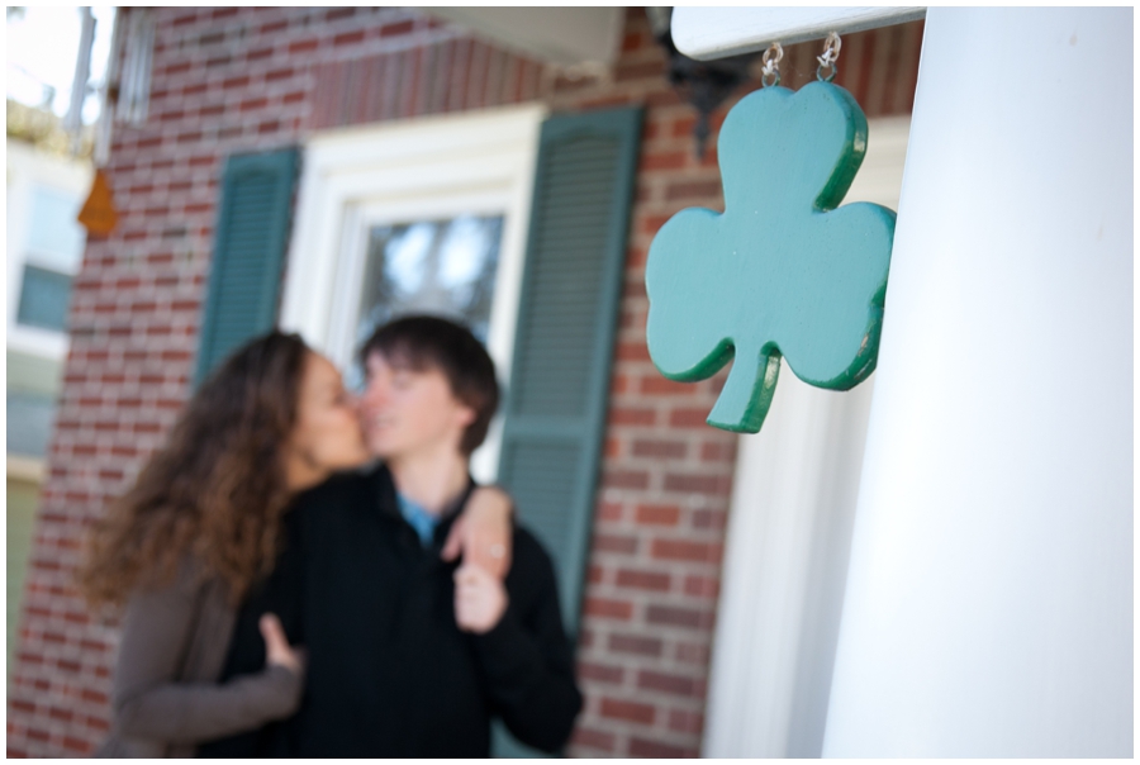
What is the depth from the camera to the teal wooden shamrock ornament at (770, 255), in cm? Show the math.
Edge pixels: (757, 89), (757, 432)
Actual size across the view ~ 27.5 cm
Apparent size = 432 - 89 = 343 px
Focal length ~ 1150 px
Depth = focal length * actual size / apparent size = 1150 * 27.5 / 343 = 92.2 cm
